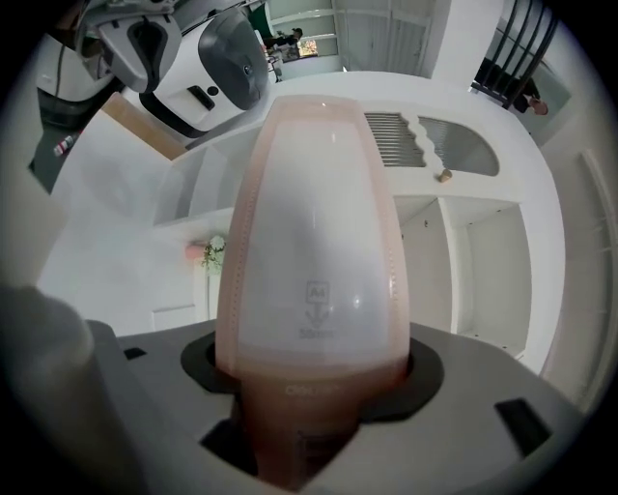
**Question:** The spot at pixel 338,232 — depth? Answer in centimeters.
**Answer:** The camera is 8.0cm from the spot at pixel 338,232.

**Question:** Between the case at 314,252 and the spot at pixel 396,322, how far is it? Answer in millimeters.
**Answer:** Close to 59mm.

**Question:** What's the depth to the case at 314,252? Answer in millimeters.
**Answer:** Roughly 76mm from the viewpoint.

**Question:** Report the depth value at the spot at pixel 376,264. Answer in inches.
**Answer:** Roughly 3.0in.

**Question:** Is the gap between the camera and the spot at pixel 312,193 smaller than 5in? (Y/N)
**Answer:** Y

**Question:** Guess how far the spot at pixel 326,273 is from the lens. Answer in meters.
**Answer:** Estimated at 0.073m.

